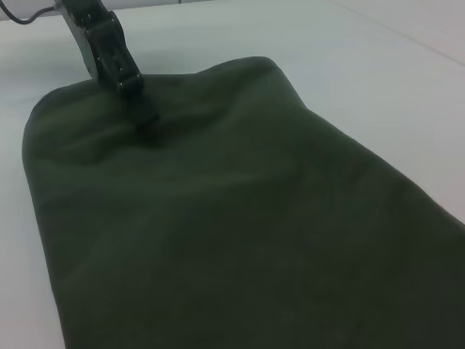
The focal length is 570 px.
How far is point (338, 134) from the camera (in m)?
0.44
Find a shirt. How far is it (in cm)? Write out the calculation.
Pixel: (240, 218)
Opposite edges: (33, 203), (435, 203)
Span in pixels = 435 - 33 = 402 px
Actual span: about 25.8 cm
Depth = focal length * actual span / span in pixels = 570 * 25.8 / 402 = 36.6 cm
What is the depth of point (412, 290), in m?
0.29
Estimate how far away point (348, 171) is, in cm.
39.7
